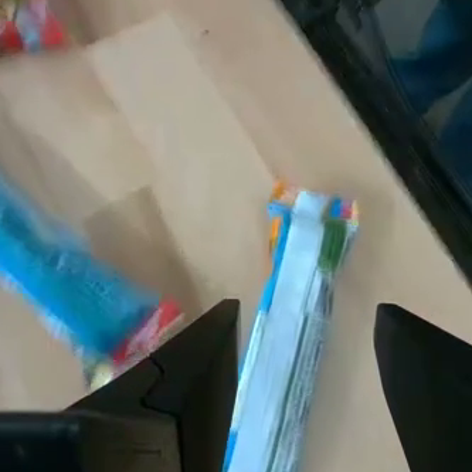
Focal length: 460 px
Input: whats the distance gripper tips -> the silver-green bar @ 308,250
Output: About 8.5 centimetres
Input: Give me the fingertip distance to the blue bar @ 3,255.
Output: About 13.1 centimetres
